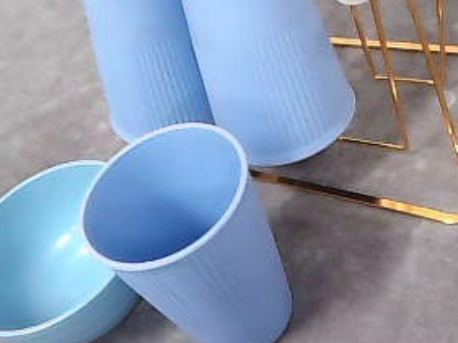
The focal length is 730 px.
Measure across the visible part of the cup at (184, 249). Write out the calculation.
True size ~ 7.0 cm
Edge pixels: (118, 273), (266, 220)
Size in the image = sqrt((266 - 118)**2 + (273 - 220)**2) = 157 px
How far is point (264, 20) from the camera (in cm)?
35.3
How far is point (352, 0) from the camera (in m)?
0.303
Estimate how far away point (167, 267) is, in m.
0.302
